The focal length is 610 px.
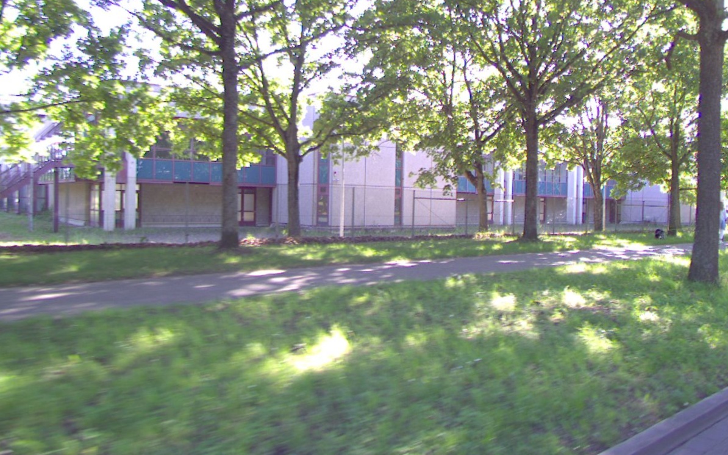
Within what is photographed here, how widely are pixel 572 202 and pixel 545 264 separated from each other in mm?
48866

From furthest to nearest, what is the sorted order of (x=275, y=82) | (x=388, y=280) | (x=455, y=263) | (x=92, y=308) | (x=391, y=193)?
(x=391, y=193) → (x=275, y=82) → (x=455, y=263) → (x=388, y=280) → (x=92, y=308)

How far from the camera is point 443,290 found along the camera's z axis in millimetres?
9094

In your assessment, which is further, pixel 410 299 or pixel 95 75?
pixel 95 75

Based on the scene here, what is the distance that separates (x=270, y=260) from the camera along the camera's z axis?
39.3ft

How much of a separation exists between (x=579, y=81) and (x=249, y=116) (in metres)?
10.7

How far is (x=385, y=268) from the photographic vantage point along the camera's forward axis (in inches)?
467

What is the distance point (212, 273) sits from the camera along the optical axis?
10.2 metres

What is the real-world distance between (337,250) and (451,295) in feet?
19.8

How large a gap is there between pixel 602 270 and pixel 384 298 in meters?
6.20

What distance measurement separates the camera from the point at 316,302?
301 inches

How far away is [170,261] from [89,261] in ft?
4.63

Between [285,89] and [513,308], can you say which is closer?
[513,308]

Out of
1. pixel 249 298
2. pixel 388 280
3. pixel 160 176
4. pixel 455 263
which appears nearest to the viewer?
pixel 249 298

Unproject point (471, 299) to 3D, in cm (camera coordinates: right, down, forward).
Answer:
(150, 97, 859)

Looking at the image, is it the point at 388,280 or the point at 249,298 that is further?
the point at 388,280

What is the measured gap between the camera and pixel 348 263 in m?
12.2

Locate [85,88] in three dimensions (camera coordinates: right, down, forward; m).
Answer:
(-7.83, -3.73, 16.60)

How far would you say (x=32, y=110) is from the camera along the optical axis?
17053mm

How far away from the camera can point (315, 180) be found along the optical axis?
35.9 meters

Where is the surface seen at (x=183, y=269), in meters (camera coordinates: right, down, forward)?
(-3.11, 0.69, 10.35)

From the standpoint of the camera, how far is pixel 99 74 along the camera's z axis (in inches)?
716

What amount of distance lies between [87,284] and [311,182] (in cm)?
2741
